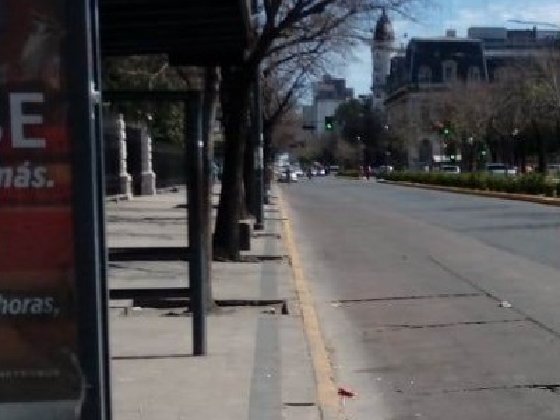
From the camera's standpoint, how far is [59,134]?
15.9ft

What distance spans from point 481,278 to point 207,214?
28.4 feet

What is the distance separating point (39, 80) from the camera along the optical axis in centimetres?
478

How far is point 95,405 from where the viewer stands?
16.2 feet

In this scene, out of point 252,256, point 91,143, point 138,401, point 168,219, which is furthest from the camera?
point 168,219

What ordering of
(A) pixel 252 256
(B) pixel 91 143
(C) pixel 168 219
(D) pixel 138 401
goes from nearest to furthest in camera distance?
1. (B) pixel 91 143
2. (D) pixel 138 401
3. (A) pixel 252 256
4. (C) pixel 168 219

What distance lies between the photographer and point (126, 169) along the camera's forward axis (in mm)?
58126

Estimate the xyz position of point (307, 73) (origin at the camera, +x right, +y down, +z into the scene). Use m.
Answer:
(0.75, -3.69, 38.75)

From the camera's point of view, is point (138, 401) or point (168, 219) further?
point (168, 219)

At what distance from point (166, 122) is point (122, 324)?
42.9 meters

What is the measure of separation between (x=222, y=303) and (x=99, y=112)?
12.2 metres

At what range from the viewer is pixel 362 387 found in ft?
38.3

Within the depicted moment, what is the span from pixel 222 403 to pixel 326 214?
3564 cm

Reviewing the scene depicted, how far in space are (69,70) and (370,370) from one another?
8.18 metres

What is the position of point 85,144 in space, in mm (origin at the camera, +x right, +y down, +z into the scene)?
(-611, -211, 4700)

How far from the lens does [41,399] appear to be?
4.96 meters

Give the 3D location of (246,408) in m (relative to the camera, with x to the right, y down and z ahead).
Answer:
(-0.22, 1.36, 10.03)

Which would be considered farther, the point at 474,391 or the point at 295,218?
the point at 295,218

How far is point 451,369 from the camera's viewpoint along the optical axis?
480 inches

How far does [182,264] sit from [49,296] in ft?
61.3

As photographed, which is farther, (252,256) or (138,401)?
(252,256)

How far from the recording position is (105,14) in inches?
382

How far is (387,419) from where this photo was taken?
10213mm
